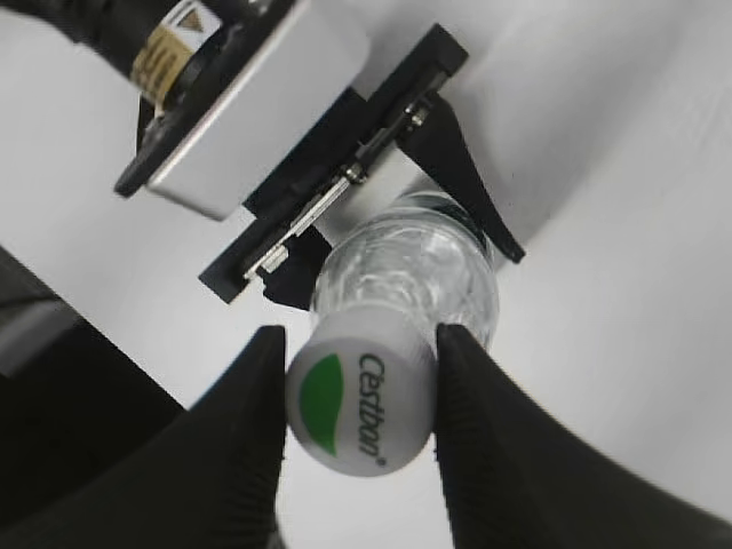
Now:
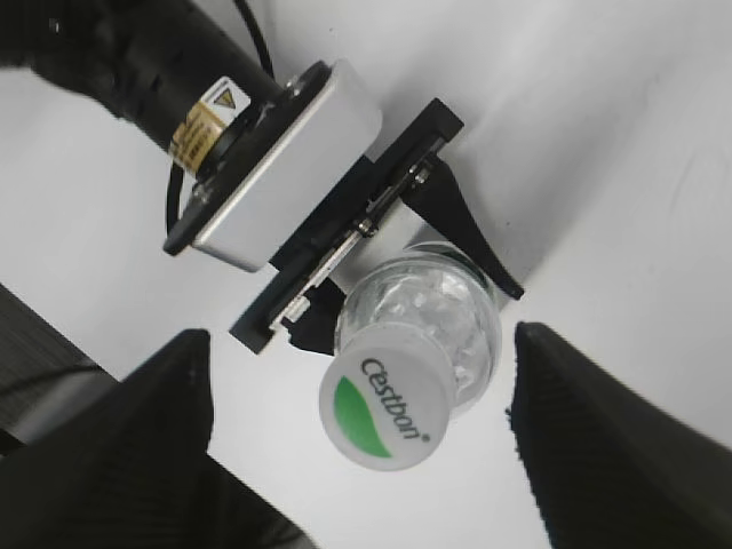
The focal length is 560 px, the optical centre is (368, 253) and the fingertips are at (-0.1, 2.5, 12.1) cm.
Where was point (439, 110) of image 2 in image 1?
[440, 38]
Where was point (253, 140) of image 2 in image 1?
[216, 68]
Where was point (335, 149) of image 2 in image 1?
[316, 80]
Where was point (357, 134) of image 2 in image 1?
[339, 62]
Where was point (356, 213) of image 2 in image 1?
[344, 156]
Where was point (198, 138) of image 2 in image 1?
[162, 66]
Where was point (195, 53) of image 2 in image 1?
out of view
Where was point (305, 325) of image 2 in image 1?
[282, 277]
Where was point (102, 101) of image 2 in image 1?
[56, 23]
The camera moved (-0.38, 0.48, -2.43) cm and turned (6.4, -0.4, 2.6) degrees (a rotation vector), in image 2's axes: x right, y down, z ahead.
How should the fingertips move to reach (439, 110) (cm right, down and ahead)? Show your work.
In image 1: (440, 38)
Lens distortion: small
Corrected for the turn = (440, 38) rotated by (-6.4, 0.4, -2.6) degrees = (433, 104)
Parallax in x = 433 - 439 = -6 px, too small to triangulate
Depth ≈ 23.8 cm
Right of the camera = (x - centre x) · depth / focal length = (439 - 368) · 23.8 / 560 = 3.0 cm
Down from the camera = (y - centre y) · depth / focal length = (110 - 253) · 23.8 / 560 = -6.1 cm
From the fingertips = (right, down, depth) - fingertips = (3.0, -6.1, 23.8) - (-0.1, 2.5, 12.1) = (3.1, -8.6, 11.7) cm
Between the fingers? no
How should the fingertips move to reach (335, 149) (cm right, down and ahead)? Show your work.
In image 1: (316, 80)
Lens distortion: small
Corrected for the turn = (316, 80) rotated by (-6.4, 0.4, -2.6) degrees = (315, 149)
Parallax in x = 315 - 335 = -20 px
Pixels from centre = 315 - 368 = -53 px
Depth = (focal length · move right - pixels from centre · move ahead) / parallax = (560 · (-0.38) - (-53) · (-2.43)) / (-20) = (-212.8 - 128.79) / (-20) = -341.59 / (-20) = 17.1 cm
Right of the camera = (x - centre x) · depth / focal length = (335 - 368) · 17.1 / 560 = -1.0 cm
Down from the camera = (y - centre y) · depth / focal length = (149 - 253) · 17.1 / 560 = -3.2 cm
From the fingertips = (right, down, depth) - fingertips = (-1.0, -3.2, 17.1) - (-0.1, 2.5, 12.1) = (-0.9, -5.7, 5.0) cm
Between the fingers? no
